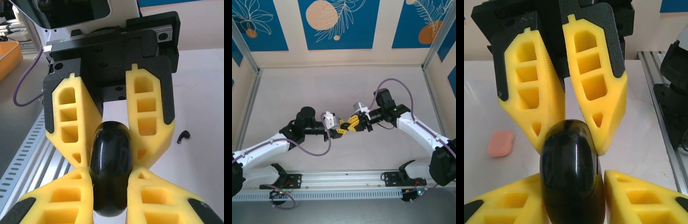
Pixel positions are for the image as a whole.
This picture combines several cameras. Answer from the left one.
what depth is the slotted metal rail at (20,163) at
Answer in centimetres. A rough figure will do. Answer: Roughly 38 cm from the viewpoint.
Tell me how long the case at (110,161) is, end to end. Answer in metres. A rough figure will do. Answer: It measures roughly 0.04 m.
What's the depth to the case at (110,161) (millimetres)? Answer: Somewhere near 80 mm.
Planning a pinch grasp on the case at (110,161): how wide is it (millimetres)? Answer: Probably around 19 mm.
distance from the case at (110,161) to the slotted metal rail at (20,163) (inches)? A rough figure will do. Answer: That's roughly 14 in.
